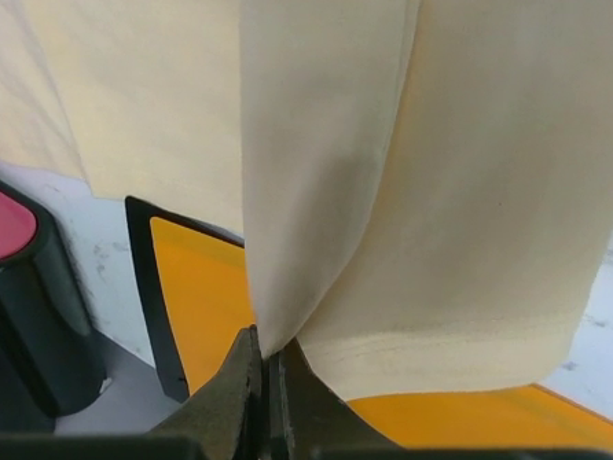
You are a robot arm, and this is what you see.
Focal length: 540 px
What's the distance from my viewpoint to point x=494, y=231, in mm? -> 158 mm
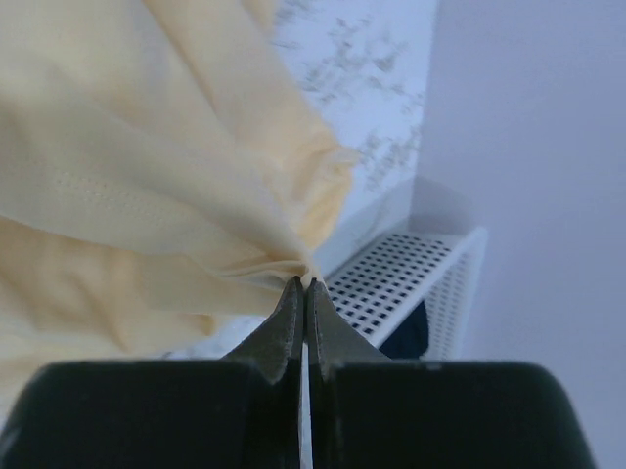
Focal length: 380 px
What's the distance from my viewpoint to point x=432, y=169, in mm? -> 453 mm
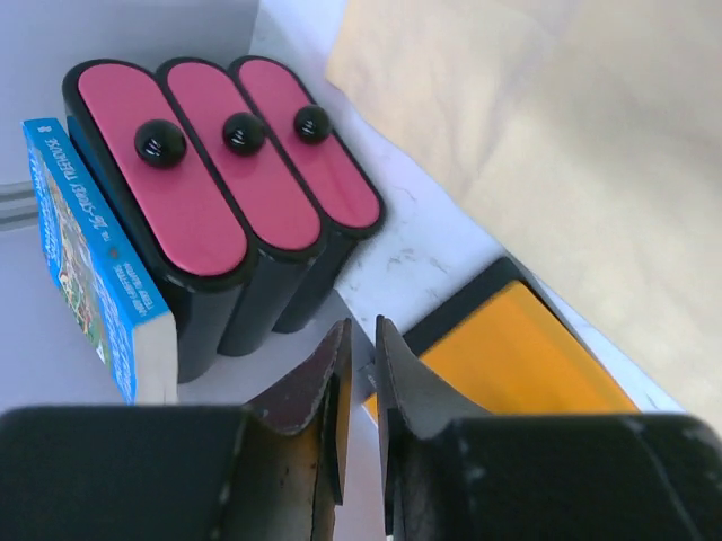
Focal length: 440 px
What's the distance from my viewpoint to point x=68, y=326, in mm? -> 390 mm
